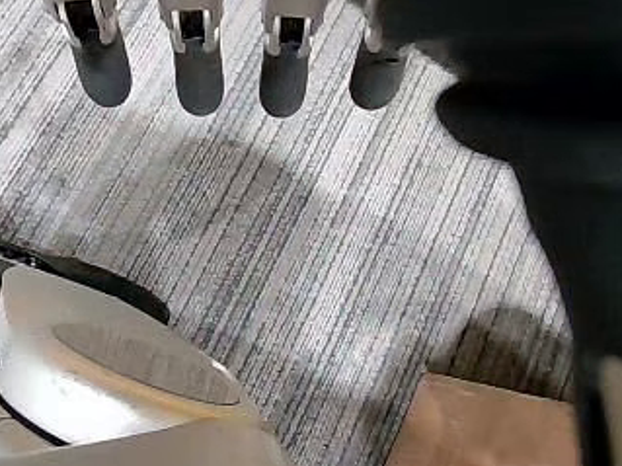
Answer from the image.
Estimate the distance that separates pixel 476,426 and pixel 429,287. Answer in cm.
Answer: approx. 12.1 cm
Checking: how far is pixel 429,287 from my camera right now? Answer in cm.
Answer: approx. 56.5 cm
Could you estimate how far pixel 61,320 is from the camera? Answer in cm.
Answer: approx. 23.8 cm
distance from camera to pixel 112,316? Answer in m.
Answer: approx. 0.267 m
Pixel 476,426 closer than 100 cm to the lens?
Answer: yes
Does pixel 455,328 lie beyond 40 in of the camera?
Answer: no
